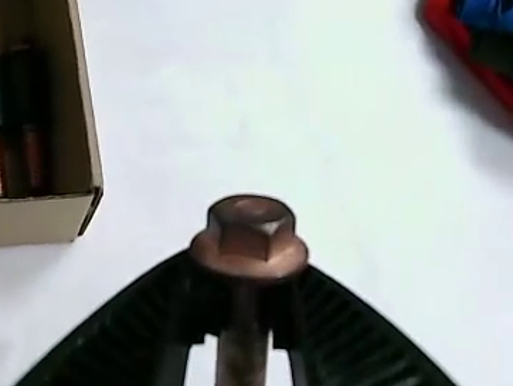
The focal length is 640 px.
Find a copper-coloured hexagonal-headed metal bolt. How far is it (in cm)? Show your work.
Pixel: (248, 240)
Edge pixels: (245, 277), (258, 195)
Apparent span = √((258 - 245)² + (277 - 195)²) = 83 px
Actual span ≈ 1.6 cm
Distance = focal length · actual span / apparent span = 640 · 1.6 / 83 = 12.3 cm
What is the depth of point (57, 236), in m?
0.282
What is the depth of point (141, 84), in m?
0.348
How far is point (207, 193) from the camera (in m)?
0.333
